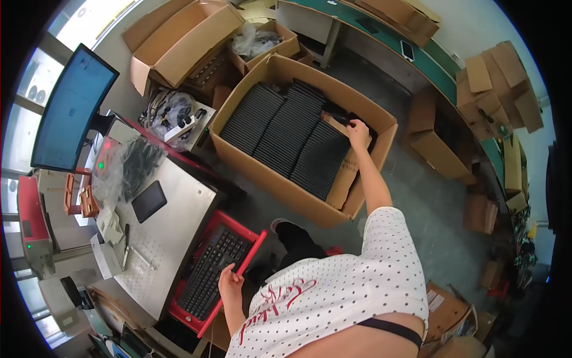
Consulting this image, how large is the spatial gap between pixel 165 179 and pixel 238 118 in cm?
38.2

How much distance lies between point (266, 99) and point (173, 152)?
21.50 inches

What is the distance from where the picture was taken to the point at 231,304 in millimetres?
371

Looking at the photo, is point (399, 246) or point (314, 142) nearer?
point (399, 246)

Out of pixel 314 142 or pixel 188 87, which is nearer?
pixel 314 142

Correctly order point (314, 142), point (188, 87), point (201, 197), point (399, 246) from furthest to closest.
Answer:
point (188, 87) > point (314, 142) > point (201, 197) > point (399, 246)

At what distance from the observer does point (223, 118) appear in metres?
0.675

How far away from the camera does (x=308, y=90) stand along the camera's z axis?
711mm

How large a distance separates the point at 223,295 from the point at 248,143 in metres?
0.544

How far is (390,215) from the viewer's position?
0.291 m

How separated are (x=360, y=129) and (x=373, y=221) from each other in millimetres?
301

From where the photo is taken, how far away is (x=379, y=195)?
0.368 metres

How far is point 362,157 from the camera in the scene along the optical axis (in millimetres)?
443

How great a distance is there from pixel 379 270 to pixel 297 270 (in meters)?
0.237

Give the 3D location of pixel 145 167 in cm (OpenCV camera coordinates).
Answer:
(-44.6, -6.3, 47.4)

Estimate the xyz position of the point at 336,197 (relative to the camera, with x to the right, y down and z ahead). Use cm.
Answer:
(22.5, 4.6, 72.8)

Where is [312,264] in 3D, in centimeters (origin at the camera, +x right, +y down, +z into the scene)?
(6.6, 16.7, 36.3)

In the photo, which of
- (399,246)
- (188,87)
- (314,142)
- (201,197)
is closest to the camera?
(399,246)

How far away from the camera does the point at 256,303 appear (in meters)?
0.397

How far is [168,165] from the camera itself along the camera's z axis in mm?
514

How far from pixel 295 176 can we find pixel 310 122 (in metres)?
0.230

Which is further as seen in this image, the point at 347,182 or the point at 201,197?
the point at 347,182

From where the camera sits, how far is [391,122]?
61.7 centimetres
